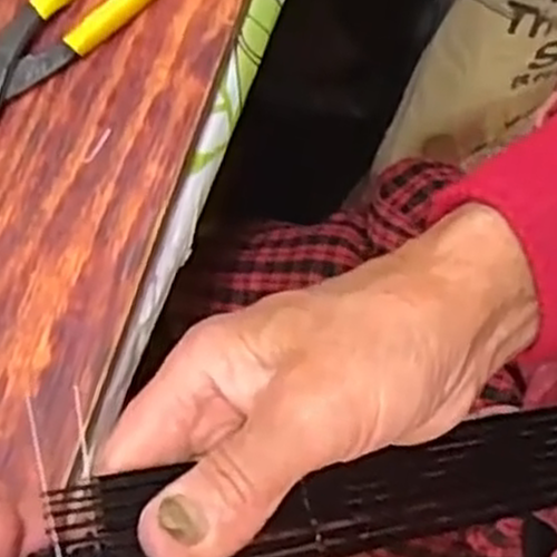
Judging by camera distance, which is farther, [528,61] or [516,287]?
[528,61]

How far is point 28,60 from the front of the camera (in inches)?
16.65

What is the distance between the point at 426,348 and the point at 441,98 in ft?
1.836

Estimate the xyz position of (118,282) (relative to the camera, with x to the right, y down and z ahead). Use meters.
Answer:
(-0.073, 0.002, 0.404)

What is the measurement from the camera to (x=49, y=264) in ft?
1.342

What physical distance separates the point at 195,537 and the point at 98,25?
27.4 centimetres

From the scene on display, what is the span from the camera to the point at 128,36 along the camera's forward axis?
0.431m

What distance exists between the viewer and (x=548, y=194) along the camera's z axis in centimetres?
26.3

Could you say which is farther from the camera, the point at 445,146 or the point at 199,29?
the point at 445,146

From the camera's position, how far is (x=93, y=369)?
15.56 inches

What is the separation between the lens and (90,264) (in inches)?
16.01

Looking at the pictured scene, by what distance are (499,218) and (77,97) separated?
0.242 m

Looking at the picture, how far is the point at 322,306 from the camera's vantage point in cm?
25.0

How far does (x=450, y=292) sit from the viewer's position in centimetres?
25.0

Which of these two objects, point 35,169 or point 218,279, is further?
point 218,279

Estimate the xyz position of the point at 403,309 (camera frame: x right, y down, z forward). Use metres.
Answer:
(0.034, 0.008, 0.245)

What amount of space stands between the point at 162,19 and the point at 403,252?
22.2cm

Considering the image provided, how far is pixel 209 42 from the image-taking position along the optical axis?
1.396 feet

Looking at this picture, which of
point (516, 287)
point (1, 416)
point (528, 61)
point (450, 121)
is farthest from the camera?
point (450, 121)

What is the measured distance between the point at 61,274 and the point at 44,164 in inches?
2.15

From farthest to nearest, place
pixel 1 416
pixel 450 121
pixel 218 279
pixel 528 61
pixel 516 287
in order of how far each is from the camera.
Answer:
pixel 450 121
pixel 528 61
pixel 218 279
pixel 1 416
pixel 516 287

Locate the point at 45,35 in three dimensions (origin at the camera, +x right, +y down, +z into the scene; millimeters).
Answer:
(-115, -120, 430)

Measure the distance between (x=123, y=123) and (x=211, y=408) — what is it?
20.5 cm
